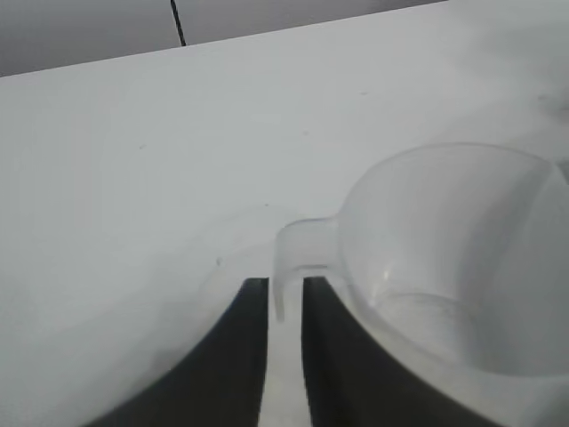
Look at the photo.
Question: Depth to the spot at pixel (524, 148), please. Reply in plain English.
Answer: About 10.1 inches from the camera.

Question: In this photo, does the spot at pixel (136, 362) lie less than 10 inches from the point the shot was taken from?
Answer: yes

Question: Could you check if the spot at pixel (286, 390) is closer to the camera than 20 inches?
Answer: yes

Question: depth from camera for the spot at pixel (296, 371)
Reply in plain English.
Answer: About 7.2 inches from the camera.

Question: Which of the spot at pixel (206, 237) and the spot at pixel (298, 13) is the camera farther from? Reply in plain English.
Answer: The spot at pixel (298, 13), it's more distant.

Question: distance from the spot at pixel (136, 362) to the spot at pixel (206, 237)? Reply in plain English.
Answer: It's about 2.7 inches.

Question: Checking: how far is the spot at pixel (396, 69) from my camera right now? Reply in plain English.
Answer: I'd say 12.8 inches.

